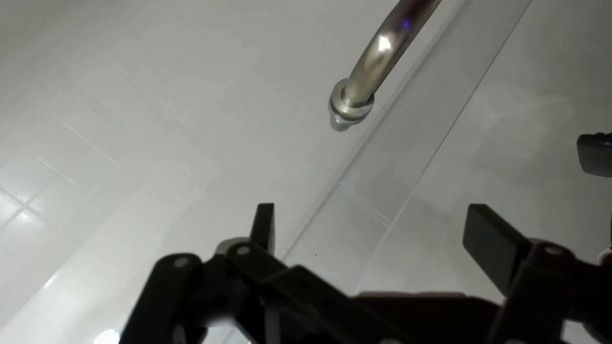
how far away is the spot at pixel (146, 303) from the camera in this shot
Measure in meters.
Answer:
0.090
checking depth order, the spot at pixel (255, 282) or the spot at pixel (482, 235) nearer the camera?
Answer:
spot at pixel (255, 282)
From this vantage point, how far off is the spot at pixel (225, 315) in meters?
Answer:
0.115
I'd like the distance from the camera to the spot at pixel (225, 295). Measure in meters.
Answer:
0.113
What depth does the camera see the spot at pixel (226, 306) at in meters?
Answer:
0.115
